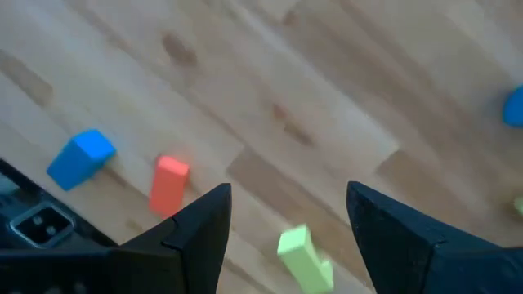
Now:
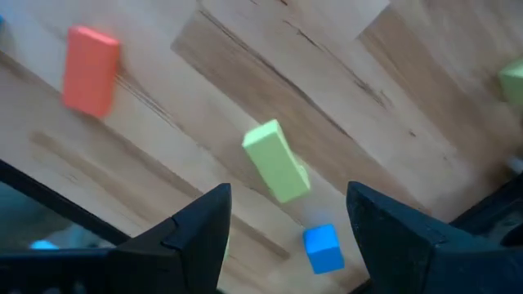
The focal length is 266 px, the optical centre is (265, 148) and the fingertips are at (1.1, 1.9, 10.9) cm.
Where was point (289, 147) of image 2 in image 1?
[316, 246]
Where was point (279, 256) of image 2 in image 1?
out of view
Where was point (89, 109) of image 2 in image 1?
[165, 211]
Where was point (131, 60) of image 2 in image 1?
[196, 178]
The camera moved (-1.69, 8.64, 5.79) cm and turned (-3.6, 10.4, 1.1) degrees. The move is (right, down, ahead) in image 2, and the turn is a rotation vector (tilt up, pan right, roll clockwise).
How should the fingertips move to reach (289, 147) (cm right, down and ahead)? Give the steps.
In image 1: (316, 246)
Lens distortion: small
With the camera's turn undone = (316, 246) rotated by (3.6, -10.4, -1.1) degrees = (268, 225)
Parallax in y = 225 - 147 = 78 px
Pixels from centre = 225 - 148 = 77 px
Depth = (focal length * move down - pixels from centre * move ahead) / parallax = (266 * 8.64 - 77 * 5.79) / 78 = (2298.24 - 445.83) / 78 = 1852.41 / 78 = 23.7 cm
Right of the camera = (x - centre x) * depth / focal length = (289 - 265) * 23.7 / 266 = 2.1 cm
Down from the camera = (y - centre y) * depth / focal length = (147 - 148) * 23.7 / 266 = -0.1 cm
From the fingertips = (right, down, depth) - fingertips = (2.1, -0.1, 23.7) - (1.1, 1.9, 10.9) = (1.0, -2.0, 12.8) cm
Would closing now pinch that exact spot? no
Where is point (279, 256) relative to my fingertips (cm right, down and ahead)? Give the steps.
In image 1: out of view, so can't triangulate
Depth by eye ~ 28.6 cm
Right of the camera ~ 1.5 cm
Down from the camera ~ 11.8 cm
From the fingertips = (right, down, depth) - fingertips = (1.5, 11.8, 28.6) - (1.1, 1.9, 10.9) = (0.4, 9.9, 17.7) cm
Would closing now pinch that exact spot? no
